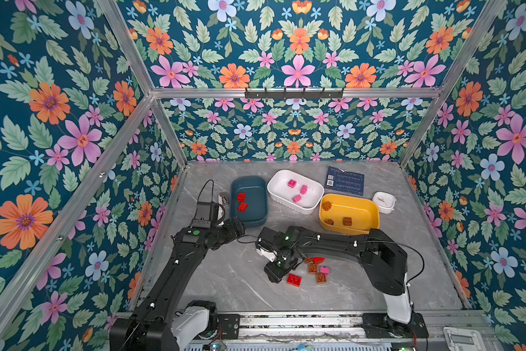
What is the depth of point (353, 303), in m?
0.801
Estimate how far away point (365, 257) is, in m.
0.480
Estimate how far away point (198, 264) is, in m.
0.545
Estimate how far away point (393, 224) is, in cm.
100.1
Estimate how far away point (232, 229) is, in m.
0.735
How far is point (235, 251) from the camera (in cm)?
91.9
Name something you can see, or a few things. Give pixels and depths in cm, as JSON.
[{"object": "red lego brick", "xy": [242, 208], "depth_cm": 103.4}, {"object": "large red lego brick", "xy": [293, 280], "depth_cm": 83.9}, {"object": "orange lego brick", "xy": [312, 269], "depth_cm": 86.4}, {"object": "teal plastic container", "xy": [256, 207], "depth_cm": 103.4}, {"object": "small white round dish", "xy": [385, 202], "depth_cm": 102.4}, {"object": "white plastic container", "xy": [307, 201], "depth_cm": 106.4}]
